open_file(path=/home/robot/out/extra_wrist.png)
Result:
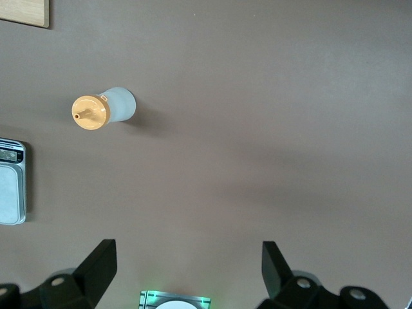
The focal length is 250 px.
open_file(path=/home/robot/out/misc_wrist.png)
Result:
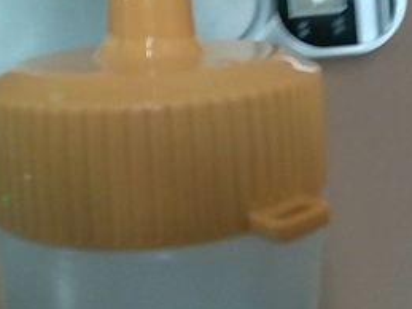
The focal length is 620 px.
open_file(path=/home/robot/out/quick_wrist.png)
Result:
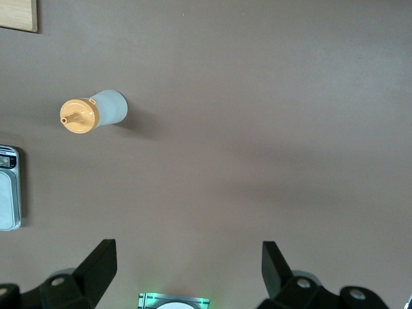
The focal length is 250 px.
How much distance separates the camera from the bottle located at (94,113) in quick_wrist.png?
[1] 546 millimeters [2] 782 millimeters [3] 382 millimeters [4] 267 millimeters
[3] 382 millimeters
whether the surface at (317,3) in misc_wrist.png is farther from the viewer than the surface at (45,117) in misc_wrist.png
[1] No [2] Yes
[2] Yes
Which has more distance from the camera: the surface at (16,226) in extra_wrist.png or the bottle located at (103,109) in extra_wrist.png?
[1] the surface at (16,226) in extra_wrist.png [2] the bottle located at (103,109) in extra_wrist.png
[1] the surface at (16,226) in extra_wrist.png
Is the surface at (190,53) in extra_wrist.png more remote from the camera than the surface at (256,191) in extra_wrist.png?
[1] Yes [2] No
[2] No
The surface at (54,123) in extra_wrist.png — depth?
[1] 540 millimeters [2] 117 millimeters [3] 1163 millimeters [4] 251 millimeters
[1] 540 millimeters
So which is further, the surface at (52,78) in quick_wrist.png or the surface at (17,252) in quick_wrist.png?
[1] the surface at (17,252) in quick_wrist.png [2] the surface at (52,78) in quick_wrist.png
[1] the surface at (17,252) in quick_wrist.png
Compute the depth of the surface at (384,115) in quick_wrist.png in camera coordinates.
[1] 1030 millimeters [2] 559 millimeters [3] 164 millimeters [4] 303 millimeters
[2] 559 millimeters
